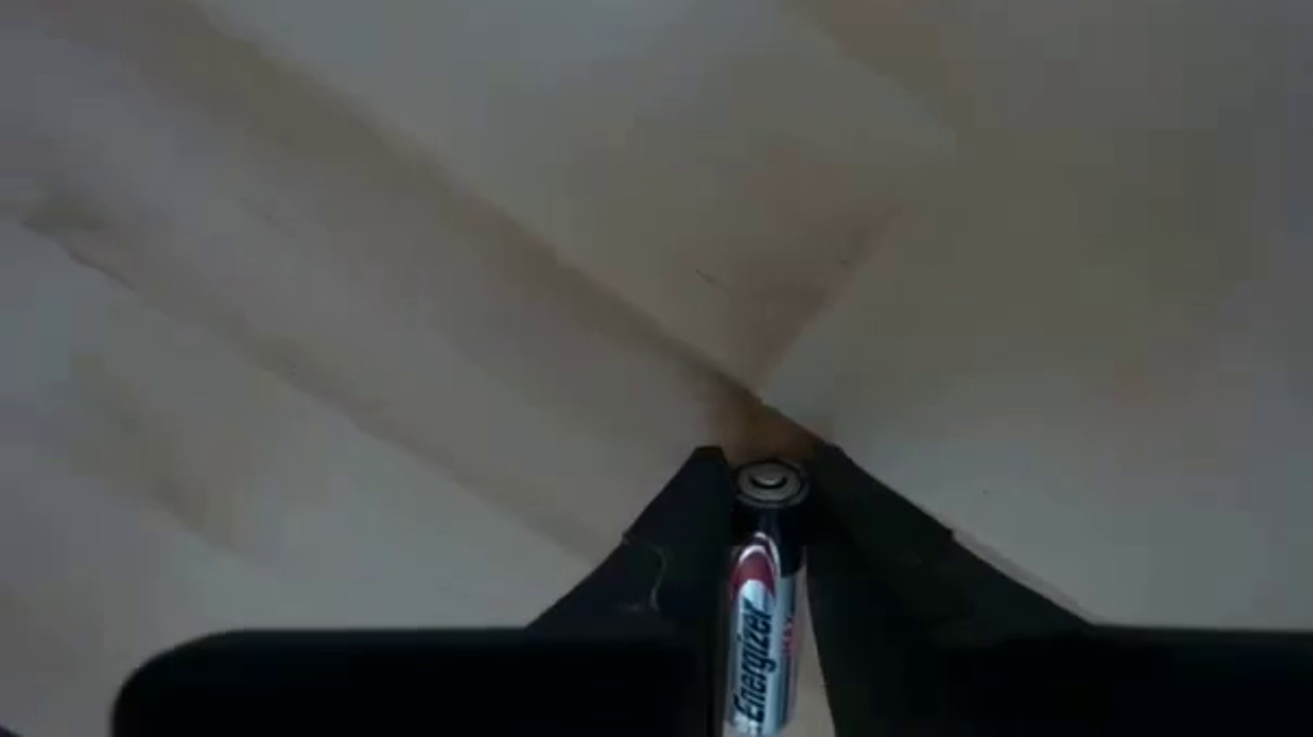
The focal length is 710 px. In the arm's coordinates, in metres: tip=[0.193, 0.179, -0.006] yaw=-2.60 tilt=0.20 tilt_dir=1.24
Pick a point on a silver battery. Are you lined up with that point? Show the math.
Silver battery: at (757, 594)
Going straight down, the gripper lands at: (768, 470)
Offset right in the picture ≈ 0.000 m
Offset up in the picture ≈ -0.008 m
Picture right, in the arm's axes = (cos(yaw), sin(yaw)) = (cos(-2.60), sin(-2.60)) = (-0.857, -0.516)
Picture up, in the arm's axes = (-sin(yaw), cos(yaw)) = (0.516, -0.857)
Move = offset right * picture right + offset up * picture up = 0.000 * (-0.857, -0.516) + (-0.008) * (0.516, -0.857) = (-0.004, 0.007) m
New position = tip + move = (0.193, 0.179) + (-0.004, 0.007) = (0.189, 0.186) m
Distance to move = sqrt((-0.004)^2 + 0.007^2) = 0.008 m
Lined up (within 0.02 m)? 0.008 < 0.02, so yes
